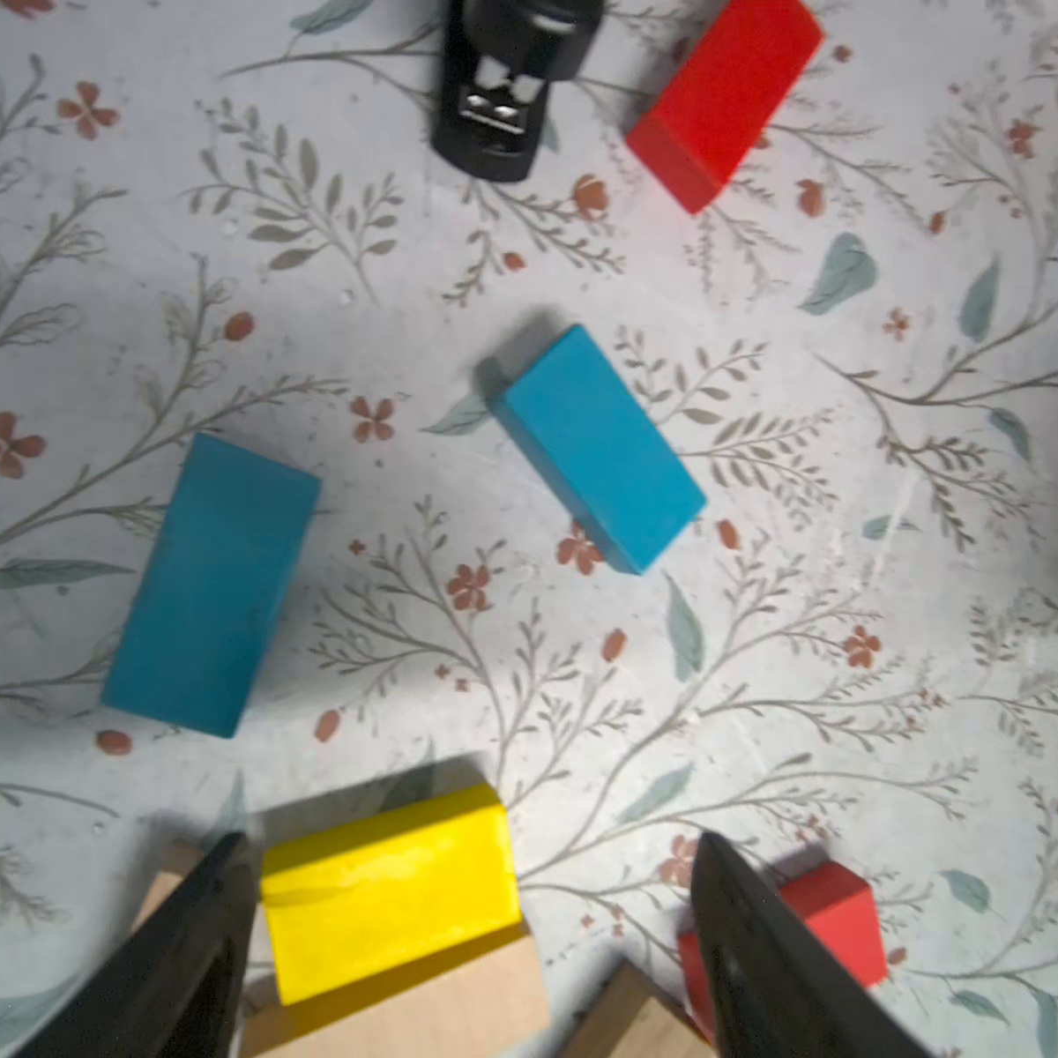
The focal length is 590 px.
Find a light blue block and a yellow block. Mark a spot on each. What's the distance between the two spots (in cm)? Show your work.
Light blue block: at (216, 582), depth ≈ 13.3 cm
Yellow block: at (392, 887), depth ≈ 14.3 cm
Offset in the image plane ≈ 7.9 cm
Depth offset = 14.3 − 13.3 = 1.0 cm
Total distance = √(offset in the image plane² + depth offset²) = √(7.9² + 1.0²) = 8.0 cm
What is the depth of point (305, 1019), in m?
0.14
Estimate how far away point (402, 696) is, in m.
0.16
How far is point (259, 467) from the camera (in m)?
0.14
